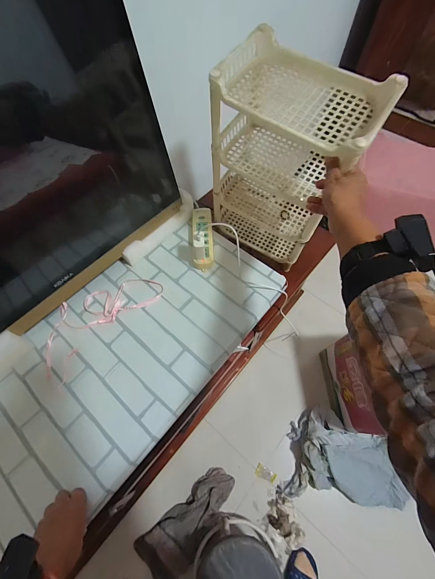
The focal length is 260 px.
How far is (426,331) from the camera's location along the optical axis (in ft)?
0.778

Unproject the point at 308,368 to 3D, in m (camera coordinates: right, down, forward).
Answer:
(0.397, 0.344, 1.134)

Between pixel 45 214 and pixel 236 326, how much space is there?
6.783 feet

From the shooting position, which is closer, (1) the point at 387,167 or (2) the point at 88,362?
(2) the point at 88,362

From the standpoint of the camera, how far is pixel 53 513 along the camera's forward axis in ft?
1.394

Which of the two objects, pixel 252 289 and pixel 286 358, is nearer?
pixel 252 289

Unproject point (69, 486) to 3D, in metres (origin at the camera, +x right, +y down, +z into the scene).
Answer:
(-0.265, 0.355, 0.470)

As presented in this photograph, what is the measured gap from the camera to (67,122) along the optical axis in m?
0.830

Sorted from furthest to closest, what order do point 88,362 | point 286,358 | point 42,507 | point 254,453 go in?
1. point 286,358
2. point 254,453
3. point 88,362
4. point 42,507

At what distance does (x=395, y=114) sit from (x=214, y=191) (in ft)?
6.499

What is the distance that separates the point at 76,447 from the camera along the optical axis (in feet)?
1.655

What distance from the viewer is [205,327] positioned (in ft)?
2.027

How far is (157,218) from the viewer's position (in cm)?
69.3

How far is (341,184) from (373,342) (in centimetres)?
23.8

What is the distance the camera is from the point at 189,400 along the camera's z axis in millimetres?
557

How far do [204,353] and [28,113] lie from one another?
888mm

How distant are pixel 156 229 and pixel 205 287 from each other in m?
0.208

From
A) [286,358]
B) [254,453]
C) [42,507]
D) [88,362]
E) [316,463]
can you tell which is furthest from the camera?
[286,358]

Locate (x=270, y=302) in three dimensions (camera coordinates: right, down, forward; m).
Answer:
(0.130, 0.033, 0.644)

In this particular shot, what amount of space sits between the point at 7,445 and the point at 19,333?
0.707 feet

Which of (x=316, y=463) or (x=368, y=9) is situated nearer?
(x=316, y=463)

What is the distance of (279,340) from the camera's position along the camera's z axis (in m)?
1.144

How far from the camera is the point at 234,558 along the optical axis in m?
0.734
